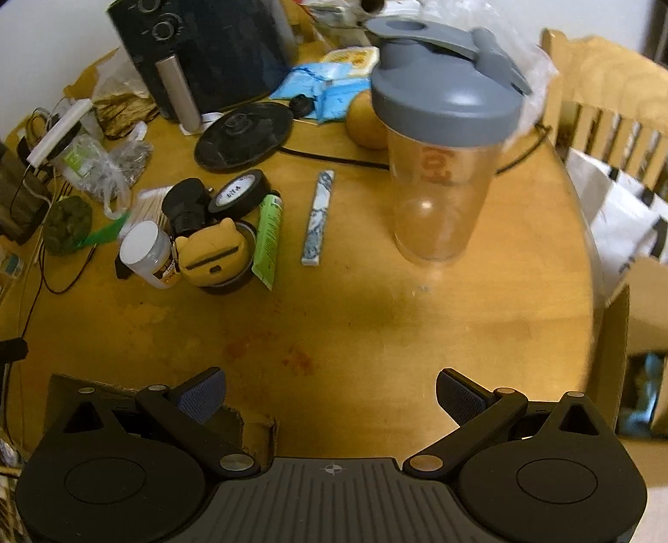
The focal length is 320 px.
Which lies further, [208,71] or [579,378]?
[208,71]

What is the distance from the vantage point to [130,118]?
555 millimetres

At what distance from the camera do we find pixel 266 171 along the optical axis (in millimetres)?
384

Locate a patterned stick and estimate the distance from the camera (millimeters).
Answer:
(318, 218), 325 millimeters

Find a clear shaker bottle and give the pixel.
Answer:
(443, 134)

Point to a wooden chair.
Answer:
(612, 99)

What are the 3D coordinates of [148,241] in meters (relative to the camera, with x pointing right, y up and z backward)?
(-0.188, 0.033, -0.288)

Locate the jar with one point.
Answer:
(148, 254)

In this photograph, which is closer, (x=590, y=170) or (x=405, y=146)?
(x=405, y=146)

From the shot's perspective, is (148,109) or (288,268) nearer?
(288,268)

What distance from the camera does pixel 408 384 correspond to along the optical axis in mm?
238

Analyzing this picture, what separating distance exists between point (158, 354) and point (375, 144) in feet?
1.08

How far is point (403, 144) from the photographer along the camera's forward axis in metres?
0.18

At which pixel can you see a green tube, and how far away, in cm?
(268,235), 30.0 cm

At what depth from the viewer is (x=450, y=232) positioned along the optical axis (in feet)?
0.79

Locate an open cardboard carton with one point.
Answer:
(638, 319)

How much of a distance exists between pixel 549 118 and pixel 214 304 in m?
0.47

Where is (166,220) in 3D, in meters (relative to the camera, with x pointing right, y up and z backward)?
(-0.202, 0.064, -0.350)

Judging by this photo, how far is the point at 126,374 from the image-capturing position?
0.939 ft

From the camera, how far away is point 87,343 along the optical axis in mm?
318

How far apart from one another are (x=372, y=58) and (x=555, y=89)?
265 millimetres

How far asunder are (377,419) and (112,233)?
1.432 feet

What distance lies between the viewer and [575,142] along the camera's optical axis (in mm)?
371
